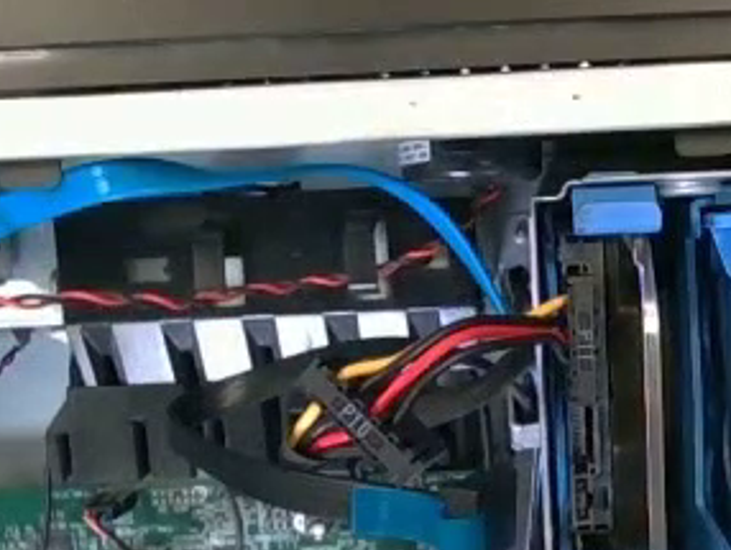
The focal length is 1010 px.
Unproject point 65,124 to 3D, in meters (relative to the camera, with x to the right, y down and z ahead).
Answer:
(-0.052, -0.026, 0.191)

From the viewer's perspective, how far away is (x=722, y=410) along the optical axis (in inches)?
8.98

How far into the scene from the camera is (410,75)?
0.598 ft

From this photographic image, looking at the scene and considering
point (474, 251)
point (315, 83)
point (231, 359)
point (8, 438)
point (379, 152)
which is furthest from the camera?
point (8, 438)

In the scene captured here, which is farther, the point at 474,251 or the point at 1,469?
the point at 1,469

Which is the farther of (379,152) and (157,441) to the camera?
(157,441)

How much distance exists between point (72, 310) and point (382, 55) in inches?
4.84

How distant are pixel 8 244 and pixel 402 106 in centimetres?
12.6

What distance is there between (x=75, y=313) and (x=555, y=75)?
145mm

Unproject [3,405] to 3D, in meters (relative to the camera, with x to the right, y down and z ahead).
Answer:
(-0.125, 0.046, 0.372)

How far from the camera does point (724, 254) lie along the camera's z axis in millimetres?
205

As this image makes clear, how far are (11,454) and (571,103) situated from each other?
0.270 meters

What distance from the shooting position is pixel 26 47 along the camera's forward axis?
0.190m

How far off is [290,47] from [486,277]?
3.20 inches

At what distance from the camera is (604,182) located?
0.190 metres

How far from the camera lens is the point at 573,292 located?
7.41 inches

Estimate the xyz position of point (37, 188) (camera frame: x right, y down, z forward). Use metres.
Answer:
(-0.060, -0.016, 0.201)

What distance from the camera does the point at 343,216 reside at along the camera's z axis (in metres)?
0.251

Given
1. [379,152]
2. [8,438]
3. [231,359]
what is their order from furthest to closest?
[8,438] → [231,359] → [379,152]

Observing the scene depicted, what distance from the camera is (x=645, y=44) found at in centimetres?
17.3

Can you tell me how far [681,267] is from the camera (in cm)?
22.7

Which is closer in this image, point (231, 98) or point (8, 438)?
point (231, 98)

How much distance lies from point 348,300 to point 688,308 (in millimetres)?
83
